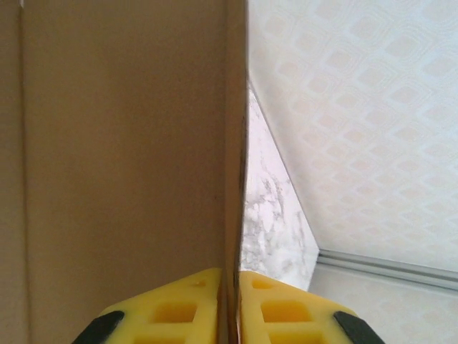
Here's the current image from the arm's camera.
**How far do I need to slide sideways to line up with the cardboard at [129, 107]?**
About 5.6 cm left.

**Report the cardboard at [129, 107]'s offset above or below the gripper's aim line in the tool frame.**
You'd move 4.1 cm up.

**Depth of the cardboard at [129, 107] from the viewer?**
Roughly 15.4 cm.

